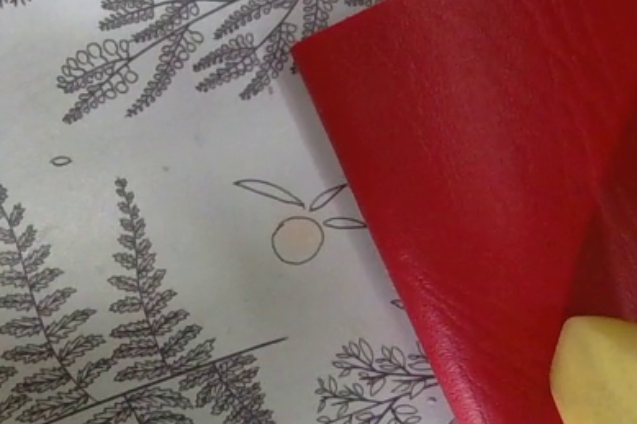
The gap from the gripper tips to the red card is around 2.3 in.
